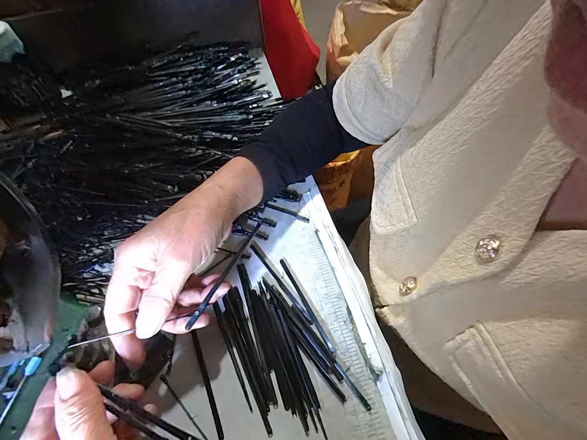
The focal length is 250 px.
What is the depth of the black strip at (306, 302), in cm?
24.3
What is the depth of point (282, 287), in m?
0.25
